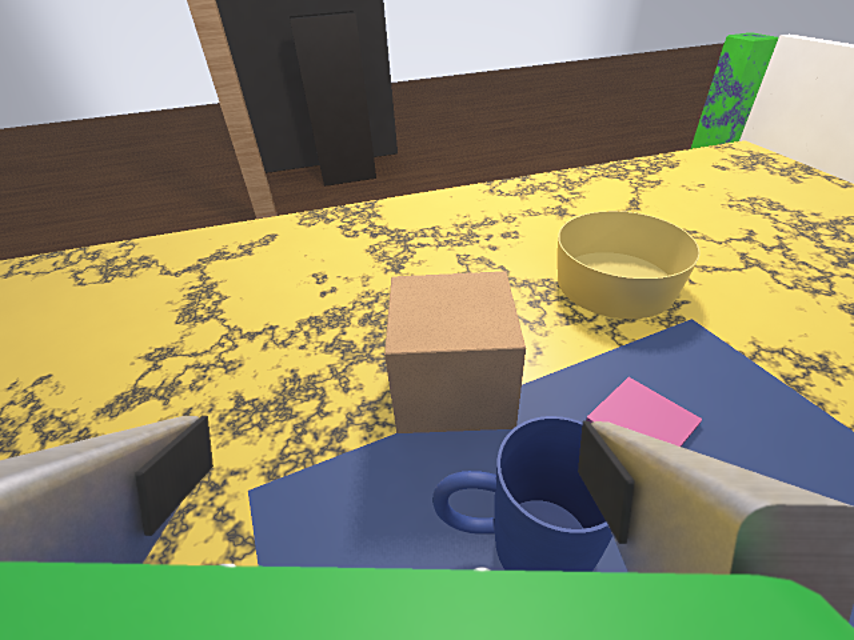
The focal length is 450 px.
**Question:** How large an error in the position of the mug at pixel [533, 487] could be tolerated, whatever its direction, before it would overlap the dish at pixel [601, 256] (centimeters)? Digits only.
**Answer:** 23

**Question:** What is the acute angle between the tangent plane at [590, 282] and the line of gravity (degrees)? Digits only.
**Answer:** 6

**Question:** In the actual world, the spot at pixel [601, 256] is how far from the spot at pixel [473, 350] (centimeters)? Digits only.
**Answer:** 33

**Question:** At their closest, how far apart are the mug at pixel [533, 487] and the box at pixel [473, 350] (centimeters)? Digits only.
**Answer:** 6

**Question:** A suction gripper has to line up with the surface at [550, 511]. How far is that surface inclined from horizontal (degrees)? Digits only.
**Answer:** 1

